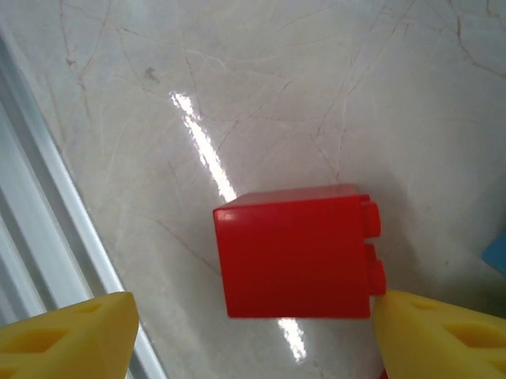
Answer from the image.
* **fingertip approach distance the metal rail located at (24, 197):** 57 millimeters
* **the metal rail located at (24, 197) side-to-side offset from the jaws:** left 105 millimeters
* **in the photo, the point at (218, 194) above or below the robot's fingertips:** above
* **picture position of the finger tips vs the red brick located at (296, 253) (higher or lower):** lower
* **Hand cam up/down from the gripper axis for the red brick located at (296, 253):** up
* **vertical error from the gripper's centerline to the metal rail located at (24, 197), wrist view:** up 7 millimeters
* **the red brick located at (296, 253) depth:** 80 millimeters
